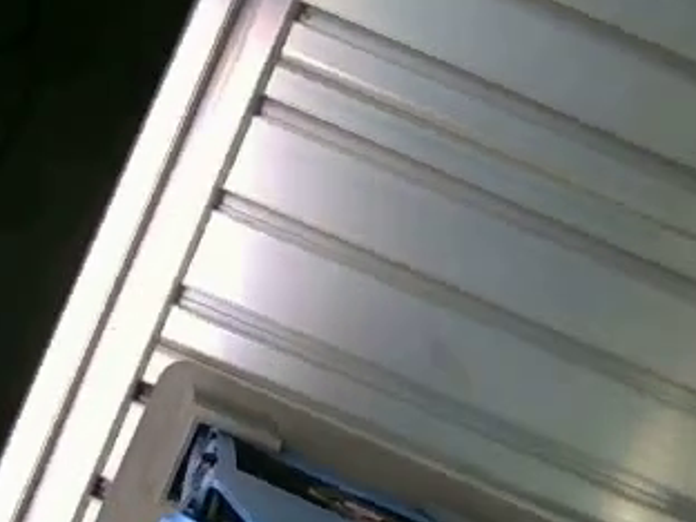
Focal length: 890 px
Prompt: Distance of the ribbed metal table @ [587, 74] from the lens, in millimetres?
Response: 357 mm

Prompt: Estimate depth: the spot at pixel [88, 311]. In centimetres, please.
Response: 32.4 cm

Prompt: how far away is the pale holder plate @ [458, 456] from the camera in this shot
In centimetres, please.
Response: 34.2 cm

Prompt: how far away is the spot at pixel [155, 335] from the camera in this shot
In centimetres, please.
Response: 32.7 cm

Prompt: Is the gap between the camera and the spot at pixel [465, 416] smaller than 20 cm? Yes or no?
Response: No

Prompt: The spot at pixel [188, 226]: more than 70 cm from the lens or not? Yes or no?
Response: No

